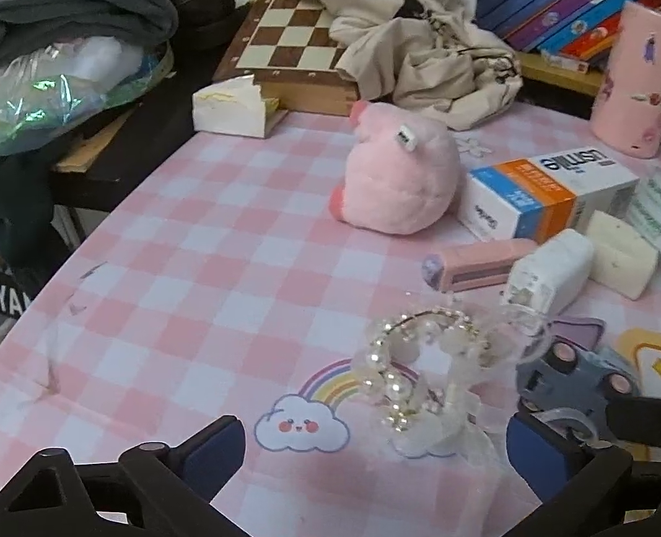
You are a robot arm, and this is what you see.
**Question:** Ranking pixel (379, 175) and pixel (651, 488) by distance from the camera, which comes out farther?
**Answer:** pixel (379, 175)

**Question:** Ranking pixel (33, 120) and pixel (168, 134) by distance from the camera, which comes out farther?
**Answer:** pixel (168, 134)

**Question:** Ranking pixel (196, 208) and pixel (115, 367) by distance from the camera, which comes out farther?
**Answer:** pixel (196, 208)

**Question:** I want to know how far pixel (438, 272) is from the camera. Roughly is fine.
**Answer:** 0.25 metres

